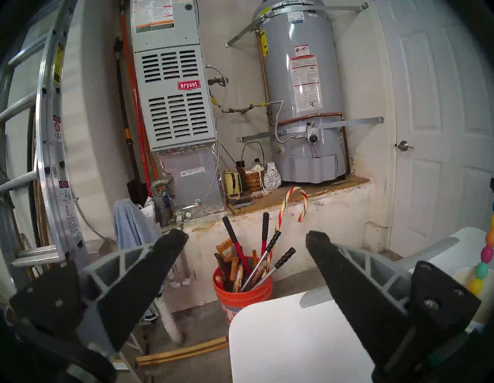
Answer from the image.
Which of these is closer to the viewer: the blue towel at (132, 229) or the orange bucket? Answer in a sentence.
Between the blue towel at (132, 229) and the orange bucket, the lens is nearest to the blue towel.
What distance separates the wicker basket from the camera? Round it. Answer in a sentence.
Seen from the camera, the wicker basket lies at a depth of 56 inches.
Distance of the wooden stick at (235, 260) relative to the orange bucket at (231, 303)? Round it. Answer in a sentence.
As the crow flies, the orange bucket at (231, 303) to the wooden stick at (235, 260) is 9 inches.
